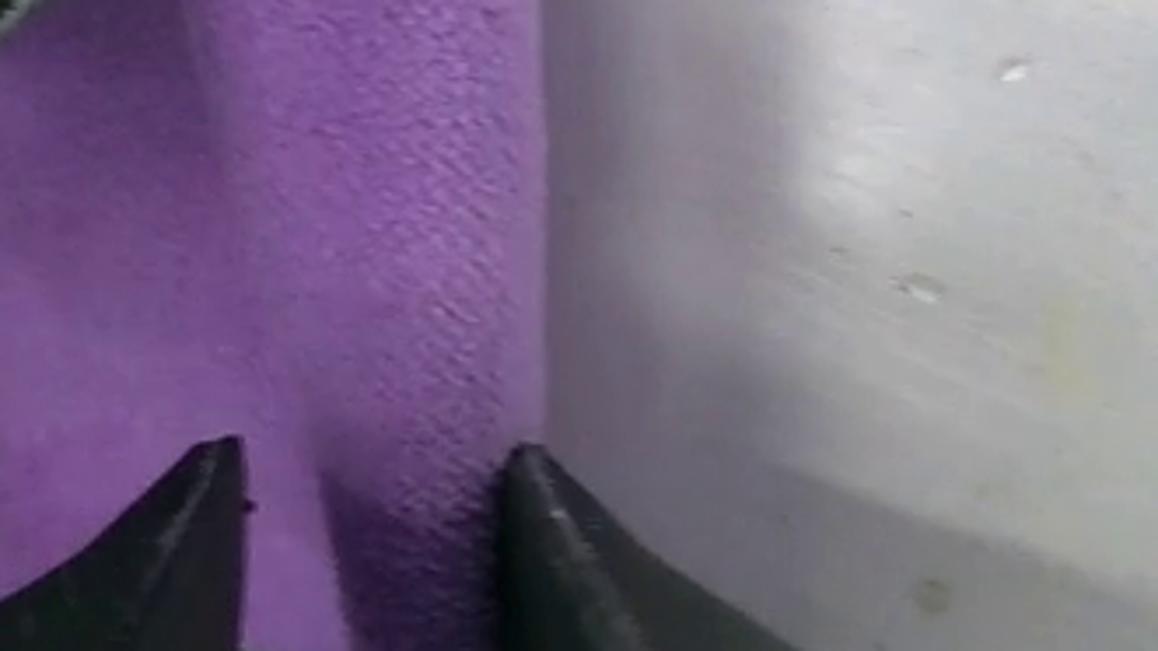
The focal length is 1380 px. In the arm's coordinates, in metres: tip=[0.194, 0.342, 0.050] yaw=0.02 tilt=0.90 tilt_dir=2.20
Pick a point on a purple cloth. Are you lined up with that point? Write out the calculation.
Purple cloth: at (264, 64)
Going straight down, the gripper lands at: (368, 477)
Gap right in the image ≈ -0.004 m
Gap up in the image ≈ 0.044 m
Image right, in the arm's axes = (cos(yaw), sin(yaw)) = (cos(0.02), sin(0.02)) = (1.000, 0.020)
Image up, in the arm's axes = (-sin(yaw), cos(yaw)) = (-0.020, 1.000)
Move = gap right × image right + gap up × image up = -0.004 × (1.000, 0.020) + 0.044 × (-0.020, 1.000) = (-0.005, 0.044) m
New position = tip + move = (0.194, 0.342) + (-0.005, 0.044) = (0.189, 0.386) m
Length of the move = √((-0.005)² + 0.044²) = 0.044 m
Lined up (within 0.02 m)? 0.044 ≥ 0.02, so no
